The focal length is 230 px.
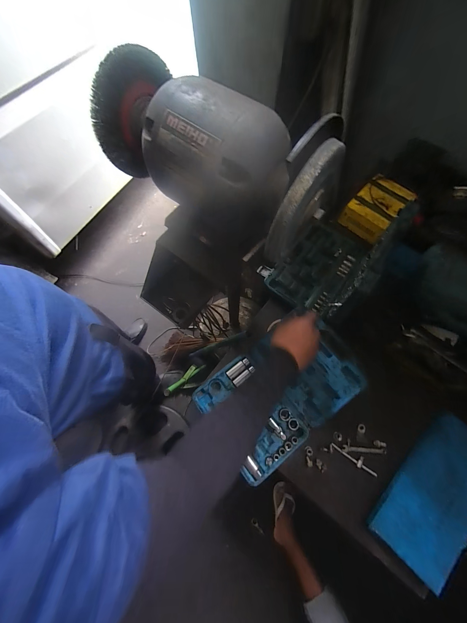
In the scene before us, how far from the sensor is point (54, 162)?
104.7 cm

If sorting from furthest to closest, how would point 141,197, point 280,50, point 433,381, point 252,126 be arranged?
point 141,197 > point 280,50 > point 433,381 > point 252,126

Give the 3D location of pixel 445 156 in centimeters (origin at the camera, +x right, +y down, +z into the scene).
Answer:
(69.8, -50.9, 75.7)

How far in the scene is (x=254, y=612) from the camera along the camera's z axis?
1007mm

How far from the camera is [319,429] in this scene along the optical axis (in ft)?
1.860

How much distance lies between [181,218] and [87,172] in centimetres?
122.7

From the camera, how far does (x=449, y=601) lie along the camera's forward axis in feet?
3.427

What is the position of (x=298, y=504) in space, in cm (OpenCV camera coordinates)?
(41.2, 122.8, 146.1)

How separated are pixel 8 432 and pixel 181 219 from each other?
355mm

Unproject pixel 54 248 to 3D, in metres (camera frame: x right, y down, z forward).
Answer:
(-0.943, -0.330, 1.215)

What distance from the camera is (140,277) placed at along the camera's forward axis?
62.38 inches

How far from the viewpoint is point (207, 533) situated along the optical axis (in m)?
1.187

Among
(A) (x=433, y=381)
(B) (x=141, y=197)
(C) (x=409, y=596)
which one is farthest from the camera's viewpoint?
(B) (x=141, y=197)

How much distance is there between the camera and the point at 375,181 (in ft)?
2.280

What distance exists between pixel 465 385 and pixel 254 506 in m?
1.157

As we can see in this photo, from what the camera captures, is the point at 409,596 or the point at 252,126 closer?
the point at 252,126

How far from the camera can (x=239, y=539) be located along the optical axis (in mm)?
1137

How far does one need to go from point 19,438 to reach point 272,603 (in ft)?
4.871

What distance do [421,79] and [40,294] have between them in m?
1.197

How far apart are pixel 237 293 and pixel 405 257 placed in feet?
2.724

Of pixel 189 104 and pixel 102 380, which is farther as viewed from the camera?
pixel 102 380

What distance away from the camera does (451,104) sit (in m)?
0.785

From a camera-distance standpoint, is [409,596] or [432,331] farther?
[409,596]
